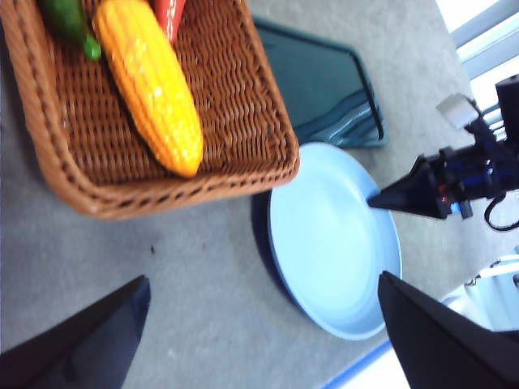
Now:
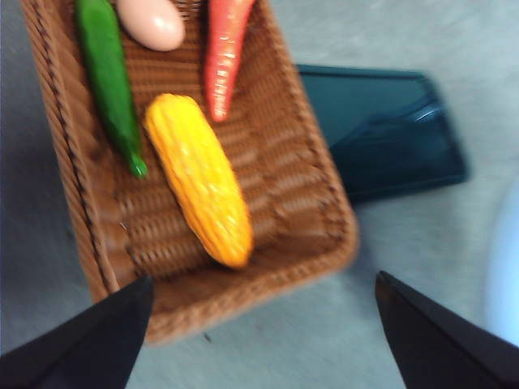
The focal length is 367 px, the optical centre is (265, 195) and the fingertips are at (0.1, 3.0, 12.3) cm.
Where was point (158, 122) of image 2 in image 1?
[111, 18]
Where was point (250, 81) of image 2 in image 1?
[200, 11]
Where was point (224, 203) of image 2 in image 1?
[179, 106]
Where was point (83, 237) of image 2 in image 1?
[32, 103]
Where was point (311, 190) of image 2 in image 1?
[260, 118]
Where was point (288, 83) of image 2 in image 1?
[238, 13]
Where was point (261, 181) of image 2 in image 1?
[210, 109]
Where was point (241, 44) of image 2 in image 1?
out of view
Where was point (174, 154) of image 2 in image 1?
[127, 51]
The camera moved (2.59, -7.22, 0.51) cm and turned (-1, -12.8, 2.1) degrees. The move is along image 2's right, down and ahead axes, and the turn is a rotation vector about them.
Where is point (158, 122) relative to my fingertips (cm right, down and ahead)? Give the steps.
In image 1: (111, 18)
Lens distortion: small
With the camera's turn undone = (111, 18) rotated by (1, 12.8, -2.1) degrees = (194, 26)
Disparity in y = 26 − 122 = -96 px
Pixels from centre = 26 − 195 = -169 px
Depth = (focal length × move down − pixels from centre × move ahead) ÷ disparity = (367 × (-7.22) − (-169) × 0.51) ÷ (-96) = (-2649.74 − (-86.19)) ÷ (-96) = -2563.55 ÷ (-96) = 26.7 cm
Right of the camera = (x − centre x) × depth ÷ focal length = (158 − 265) × 26.7 ÷ 367 = -7.8 cm
Down from the camera = (y − centre y) × depth ÷ focal length = (122 − 195) × 26.7 ÷ 367 = -5.3 cm
From the fingertips = (right, down, depth) − fingertips = (-7.8, -5.3, 26.7) − (0.1, 3.0, 12.3) = (-7.9, -8.3, 14.4) cm
Between the fingers? no
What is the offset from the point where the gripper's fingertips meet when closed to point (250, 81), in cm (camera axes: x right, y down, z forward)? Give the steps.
In image 1: (200, 11)
Lens distortion: small
With the camera's turn undone = (200, 11) rotated by (1, 12.8, -2.1) degrees = (276, 7)
Disparity in y = 7 − 81 = -74 px
Pixels from centre = 7 − 195 = -188 px
Depth = (focal length × move down − pixels from centre × move ahead) ÷ disparity = (367 × (-7.22) − (-188) × 0.51) ÷ (-74) = (-2649.74 − (-95.88)) ÷ (-74) = -2553.86 ÷ (-74) = 34.5 cm
Right of the camera = (x − centre x) × depth ÷ focal length = (250 − 265) × 34.5 ÷ 367 = -1.4 cm
Down from the camera = (y − centre y) × depth ÷ focal length = (81 − 195) × 34.5 ÷ 367 = -10.7 cm
From the fingertips = (right, down, depth) − fingertips = (-1.4, -10.7, 34.5) − (0.1, 3.0, 12.3) = (-1.5, -13.7, 22.2) cm
Between the fingers? no
